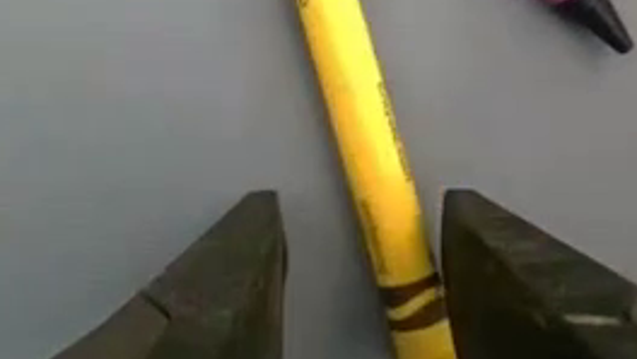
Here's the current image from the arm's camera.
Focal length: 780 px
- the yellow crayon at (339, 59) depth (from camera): 11 cm
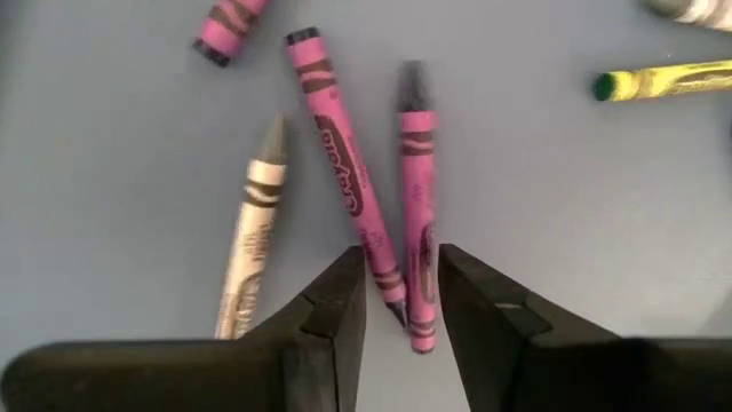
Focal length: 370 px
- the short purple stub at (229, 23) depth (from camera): 8 cm
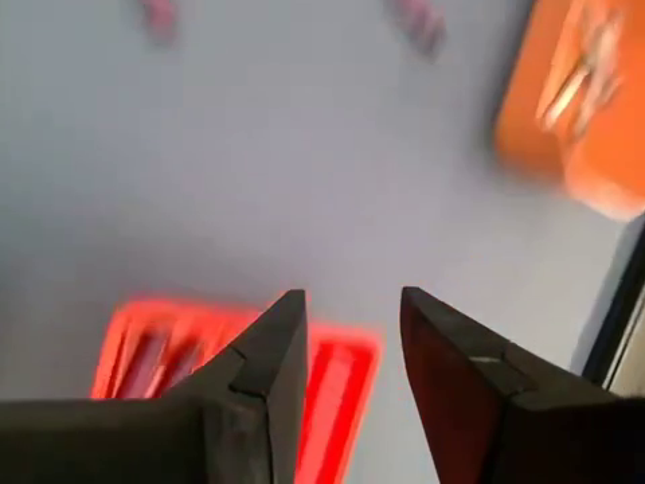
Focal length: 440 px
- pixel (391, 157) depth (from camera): 24 cm
